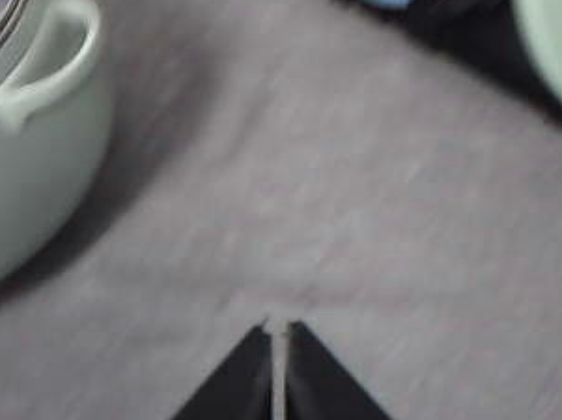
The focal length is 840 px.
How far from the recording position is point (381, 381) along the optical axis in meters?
0.400

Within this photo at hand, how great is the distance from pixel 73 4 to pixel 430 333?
0.237m

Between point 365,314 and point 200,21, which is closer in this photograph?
point 365,314

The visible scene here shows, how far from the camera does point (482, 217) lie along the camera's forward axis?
0.442 metres

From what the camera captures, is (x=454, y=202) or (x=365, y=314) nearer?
(x=365, y=314)

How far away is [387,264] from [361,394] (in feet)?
1.090

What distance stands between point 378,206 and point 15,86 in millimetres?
196

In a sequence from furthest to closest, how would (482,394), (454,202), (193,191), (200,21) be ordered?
1. (200,21)
2. (193,191)
3. (454,202)
4. (482,394)

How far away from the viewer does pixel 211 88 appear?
1.737 feet

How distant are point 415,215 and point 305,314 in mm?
81

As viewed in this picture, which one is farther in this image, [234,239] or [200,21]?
[200,21]

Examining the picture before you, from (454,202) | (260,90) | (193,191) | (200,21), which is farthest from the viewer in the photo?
(200,21)

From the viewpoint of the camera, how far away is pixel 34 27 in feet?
1.309

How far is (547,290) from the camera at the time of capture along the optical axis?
16.24 inches

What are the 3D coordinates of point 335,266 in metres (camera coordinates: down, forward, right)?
(0.029, 0.438, 0.028)

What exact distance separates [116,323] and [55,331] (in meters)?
0.033

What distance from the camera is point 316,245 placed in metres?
0.448

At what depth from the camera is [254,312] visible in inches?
16.91

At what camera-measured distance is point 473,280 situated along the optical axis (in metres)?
0.422

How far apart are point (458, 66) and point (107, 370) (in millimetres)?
267

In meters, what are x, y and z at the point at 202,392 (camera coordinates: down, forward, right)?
(0.022, 0.104, -0.010)

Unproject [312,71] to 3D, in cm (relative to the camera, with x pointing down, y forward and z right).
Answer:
(-8.7, 52.3, 2.0)

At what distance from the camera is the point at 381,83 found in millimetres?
509
